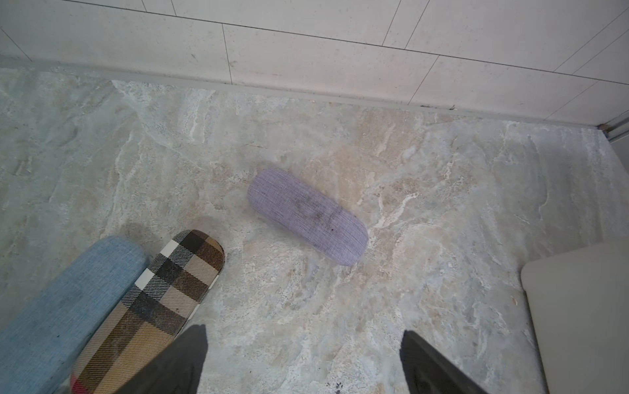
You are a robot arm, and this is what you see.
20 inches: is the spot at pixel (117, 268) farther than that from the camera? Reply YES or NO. NO
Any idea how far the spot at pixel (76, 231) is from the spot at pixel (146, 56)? 10.5 inches
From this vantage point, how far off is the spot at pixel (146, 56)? 13.6 inches
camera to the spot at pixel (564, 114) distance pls 18.3 inches
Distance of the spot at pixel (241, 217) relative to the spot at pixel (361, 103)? 10.7 inches
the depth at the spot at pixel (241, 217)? 10.9 inches
